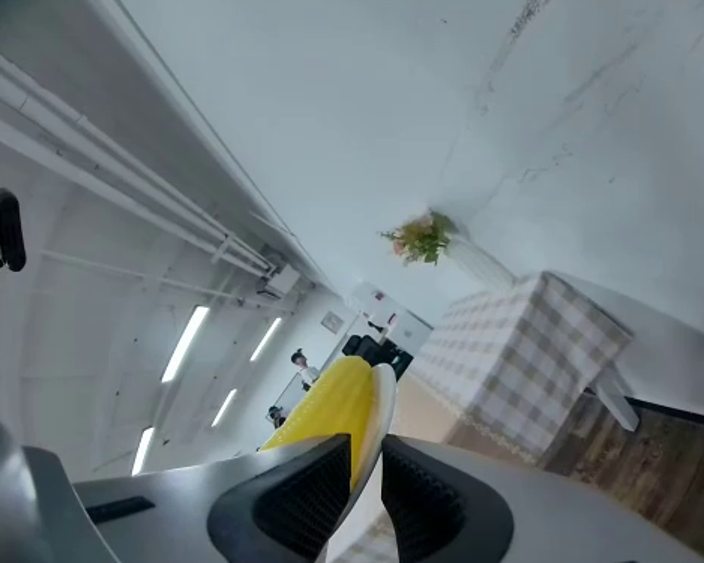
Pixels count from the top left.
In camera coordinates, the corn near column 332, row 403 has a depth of 0.1 m.
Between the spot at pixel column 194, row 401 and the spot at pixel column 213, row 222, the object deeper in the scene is the spot at pixel column 194, row 401.
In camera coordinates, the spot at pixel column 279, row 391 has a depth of 4.6 m.
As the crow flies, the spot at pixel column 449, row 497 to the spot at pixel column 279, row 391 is 5.4 m.
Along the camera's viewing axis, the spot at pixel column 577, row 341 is 0.4 m out.
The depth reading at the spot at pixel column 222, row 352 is 4.4 m.
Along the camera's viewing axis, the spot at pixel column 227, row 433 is 4.3 m out.
